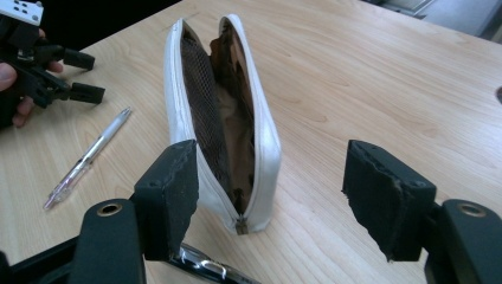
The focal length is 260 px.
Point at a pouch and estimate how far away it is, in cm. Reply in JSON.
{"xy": [218, 113], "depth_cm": 24.7}
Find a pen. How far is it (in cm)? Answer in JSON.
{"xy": [62, 192], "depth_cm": 27.3}
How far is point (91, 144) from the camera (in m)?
0.318
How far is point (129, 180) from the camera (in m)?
0.279
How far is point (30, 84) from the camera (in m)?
0.300
